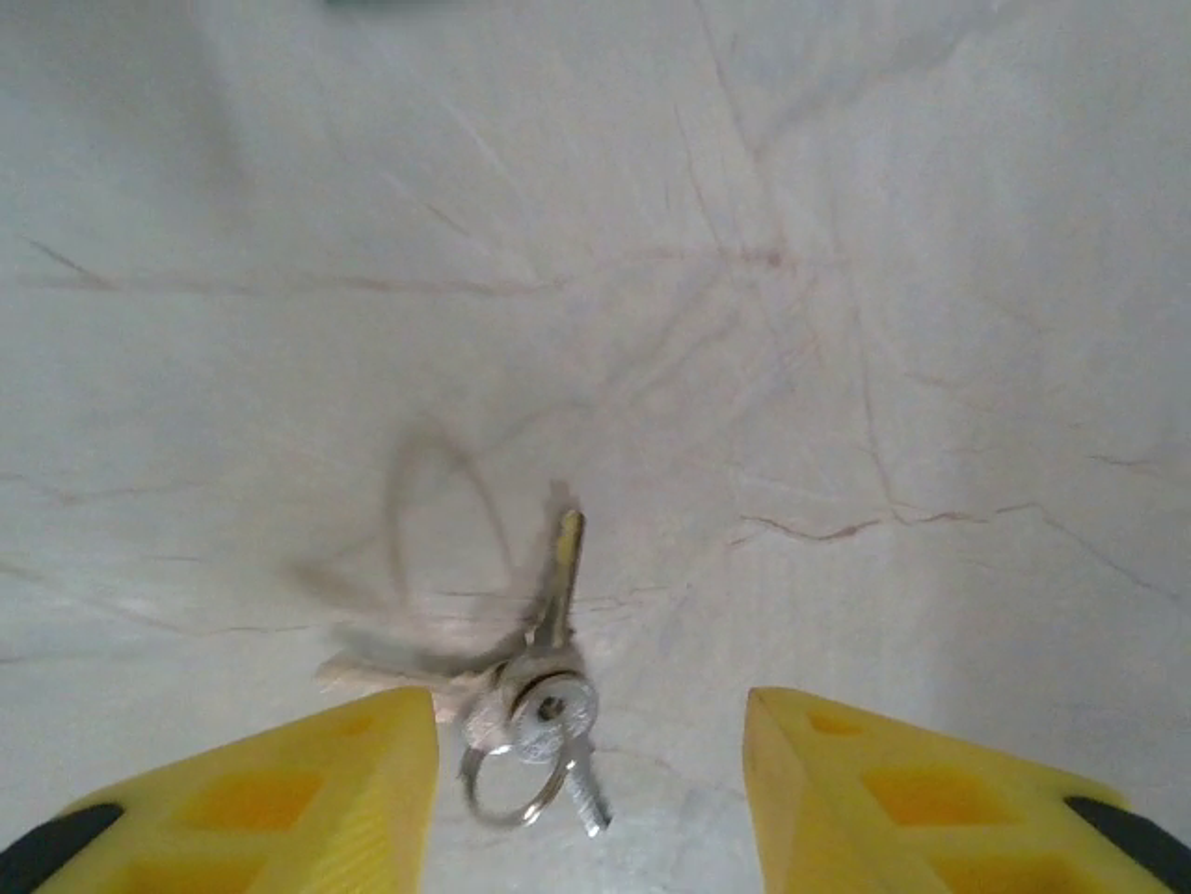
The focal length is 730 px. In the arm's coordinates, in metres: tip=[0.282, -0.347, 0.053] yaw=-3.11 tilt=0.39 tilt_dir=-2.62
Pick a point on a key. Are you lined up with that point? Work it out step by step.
Key: at (562, 580)
Going straight down, the gripper lands at: (523, 612)
Error right in the picture: about 0.007 m
Error up in the picture: about 0.005 m
Picture right, in the arm's axes = (cos(yaw), sin(yaw)) = (cos(-3.11), sin(-3.11)) = (-1.000, -0.032)
Picture up, in the arm's axes = (-sin(yaw), cos(yaw)) = (0.032, -1.000)
Move = error right * picture right + error up * picture up = 0.007 * (-1.000, -0.032) + 0.005 * (0.032, -1.000) = (-0.007, -0.005) m
Goal = tip + move = (0.282, -0.347) + (-0.007, -0.005) = (0.275, -0.352) m
Length of the move = sqrt((-0.007)^2 + (-0.005)^2) = 0.009 m
Lined up (within 0.02 m)? 0.009 < 0.02, so yes
